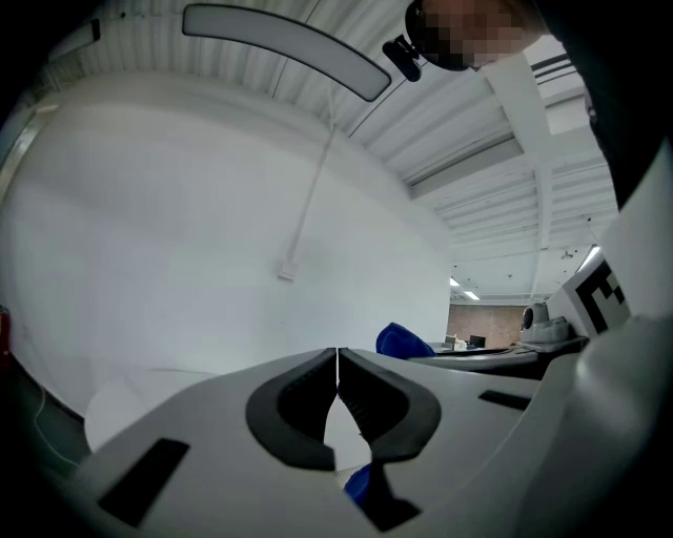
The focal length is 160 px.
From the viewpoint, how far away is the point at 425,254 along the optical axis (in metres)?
1.516

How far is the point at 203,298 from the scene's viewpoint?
1.873ft

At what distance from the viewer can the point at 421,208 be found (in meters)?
1.624

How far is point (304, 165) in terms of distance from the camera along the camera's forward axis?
89.8 centimetres

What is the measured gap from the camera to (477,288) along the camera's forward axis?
4055mm

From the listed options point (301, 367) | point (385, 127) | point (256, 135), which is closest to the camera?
point (301, 367)

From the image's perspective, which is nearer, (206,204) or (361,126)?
(206,204)

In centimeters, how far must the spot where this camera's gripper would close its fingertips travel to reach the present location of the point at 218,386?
8.4

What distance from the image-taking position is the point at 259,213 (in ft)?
2.414

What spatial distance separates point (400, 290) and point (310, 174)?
3.499ft

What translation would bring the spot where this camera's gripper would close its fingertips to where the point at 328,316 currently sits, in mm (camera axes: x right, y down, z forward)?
(-47, 204, 761)

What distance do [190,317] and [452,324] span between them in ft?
23.997

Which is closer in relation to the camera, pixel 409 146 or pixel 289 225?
pixel 289 225

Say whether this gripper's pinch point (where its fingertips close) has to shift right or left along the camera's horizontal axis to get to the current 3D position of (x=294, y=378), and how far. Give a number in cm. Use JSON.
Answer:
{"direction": "left", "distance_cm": 2.8}

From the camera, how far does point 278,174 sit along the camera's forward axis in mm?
804

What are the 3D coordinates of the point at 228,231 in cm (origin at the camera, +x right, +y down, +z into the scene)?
(-50.1, -18.5, 65.5)

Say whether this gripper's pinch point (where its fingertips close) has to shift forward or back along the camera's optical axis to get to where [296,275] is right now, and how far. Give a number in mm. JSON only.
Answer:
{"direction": "forward", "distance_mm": 694}

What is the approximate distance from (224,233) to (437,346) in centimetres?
208.1

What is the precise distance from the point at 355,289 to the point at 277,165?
896mm

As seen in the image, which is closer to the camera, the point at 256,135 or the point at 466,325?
the point at 256,135

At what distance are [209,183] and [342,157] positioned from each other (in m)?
0.940

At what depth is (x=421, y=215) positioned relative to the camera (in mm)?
1595

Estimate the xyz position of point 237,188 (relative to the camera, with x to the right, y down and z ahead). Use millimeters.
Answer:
(-502, -422, 684)

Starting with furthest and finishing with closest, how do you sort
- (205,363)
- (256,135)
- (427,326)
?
(427,326) > (256,135) > (205,363)

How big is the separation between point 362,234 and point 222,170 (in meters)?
0.926

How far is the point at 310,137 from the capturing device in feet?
3.125

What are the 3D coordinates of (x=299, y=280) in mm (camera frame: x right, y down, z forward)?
(-189, 47, 810)
